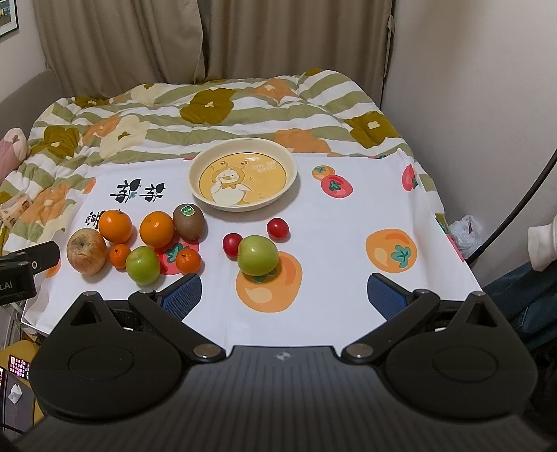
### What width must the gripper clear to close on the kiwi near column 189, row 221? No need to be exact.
2 inches

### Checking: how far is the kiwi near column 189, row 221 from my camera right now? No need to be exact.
15 inches

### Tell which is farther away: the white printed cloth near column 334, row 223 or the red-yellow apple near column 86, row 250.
the white printed cloth

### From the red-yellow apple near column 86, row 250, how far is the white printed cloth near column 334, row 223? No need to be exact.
16 inches

